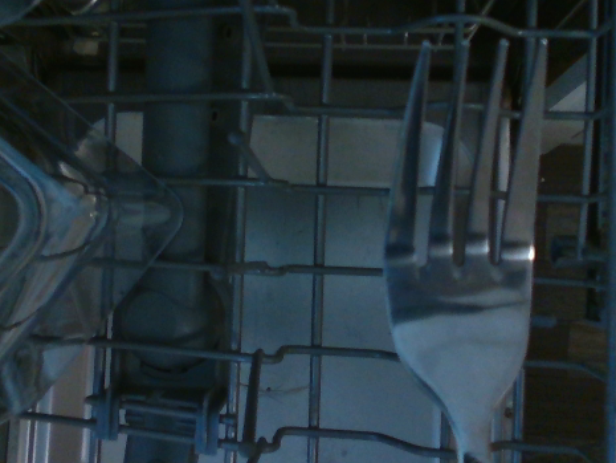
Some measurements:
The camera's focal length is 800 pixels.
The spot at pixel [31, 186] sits 21.8 cm from the camera.
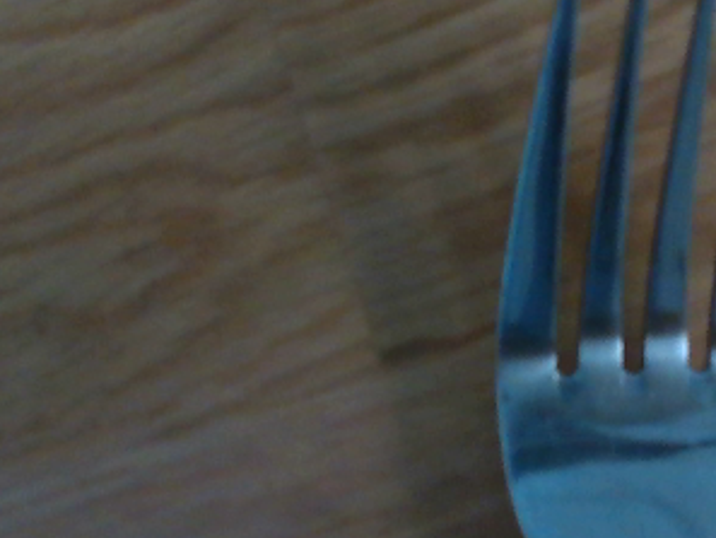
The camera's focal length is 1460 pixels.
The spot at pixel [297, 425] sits 15.5 cm from the camera.
